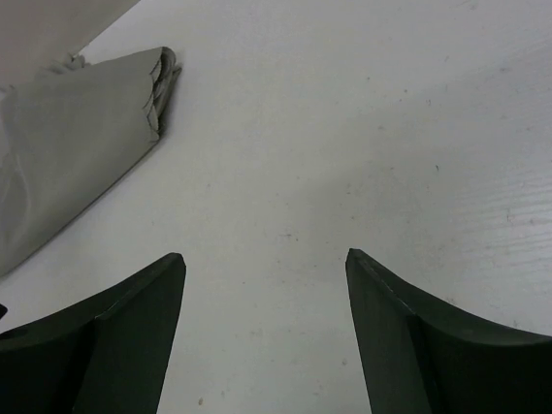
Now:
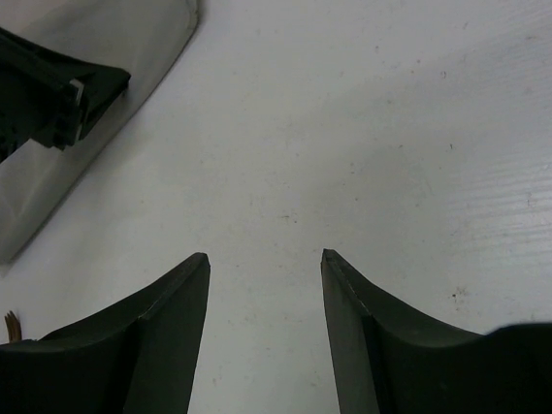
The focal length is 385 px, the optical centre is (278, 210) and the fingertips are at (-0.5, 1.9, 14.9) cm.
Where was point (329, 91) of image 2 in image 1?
[326, 119]
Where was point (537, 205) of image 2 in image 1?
[516, 219]
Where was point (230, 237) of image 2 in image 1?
[235, 255]
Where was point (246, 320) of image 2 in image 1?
[252, 334]
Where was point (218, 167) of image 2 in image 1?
[223, 190]
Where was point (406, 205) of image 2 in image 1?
[398, 222]
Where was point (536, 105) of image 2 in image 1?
[512, 129]
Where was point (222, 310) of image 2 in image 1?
[228, 325]
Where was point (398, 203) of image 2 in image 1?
[390, 220]
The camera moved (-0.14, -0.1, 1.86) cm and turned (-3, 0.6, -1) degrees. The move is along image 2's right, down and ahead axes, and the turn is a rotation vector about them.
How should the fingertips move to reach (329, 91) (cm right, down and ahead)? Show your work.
Match in image 1: (326, 119)
Lens distortion: small
Corrected for the turn = (326, 119) rotated by (3, -0.6, 1) degrees = (324, 98)
Parallax in y = 98 − 91 = 7 px, too small to triangulate
Depth ≈ 25.7 cm
Right of the camera = (x − centre x) × depth ÷ focal length = (329 − 278) × 25.7 ÷ 385 = 3.4 cm
Down from the camera = (y − centre y) × depth ÷ focal length = (91 − 210) × 25.7 ÷ 385 = -7.9 cm
Offset = (right, down, depth) − fingertips = (3.4, -7.9, 25.7) − (-0.5, 1.9, 14.9) = (3.9, -9.8, 10.8) cm
Would closing now pinch that exact spot? no
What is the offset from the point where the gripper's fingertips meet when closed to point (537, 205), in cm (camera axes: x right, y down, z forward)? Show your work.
Match in image 1: (516, 219)
Lens distortion: small
Corrected for the turn = (516, 219) rotated by (3, -0.6, 1) degrees = (510, 203)
Parallax in x = 510 − 537 = -27 px
Pixels from centre = 510 − 278 = 232 px
Depth = (focal length × move right − pixels from centre × move ahead) ÷ parallax = (385 × (-0.14) − 232 × 1.86) ÷ (-27) = (-53.9 − 431.52) ÷ (-27) = -485.42 ÷ (-27) = 18.0 cm
Right of the camera ≈ 12.3 cm
Down from the camera ≈ -0.3 cm
Offset = (right, down, depth) − fingertips = (12.3, -0.3, 18.0) − (-0.5, 1.9, 14.9) = (12.8, -2.2, 3.1) cm
Would closing now pinch that exact spot? no
